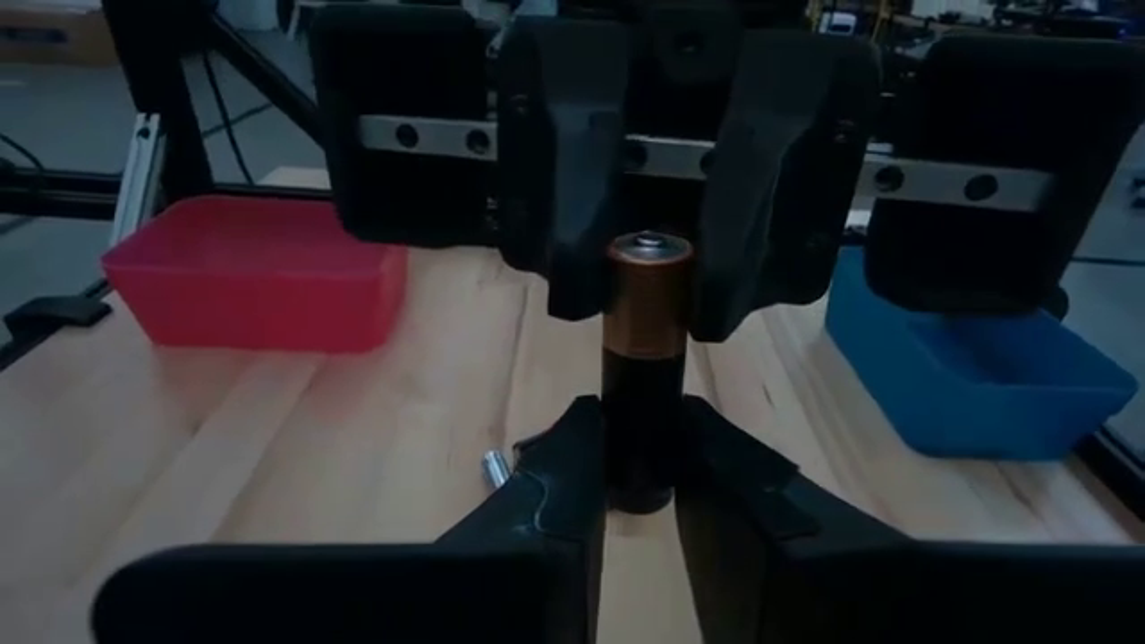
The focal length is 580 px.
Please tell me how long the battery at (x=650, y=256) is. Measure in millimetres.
About 47 millimetres, I think.

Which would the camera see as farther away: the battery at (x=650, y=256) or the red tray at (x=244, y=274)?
The red tray, by depth.

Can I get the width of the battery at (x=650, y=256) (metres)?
Best guess: 0.012 metres.

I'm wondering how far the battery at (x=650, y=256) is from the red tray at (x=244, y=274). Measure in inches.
Around 14.6 inches.

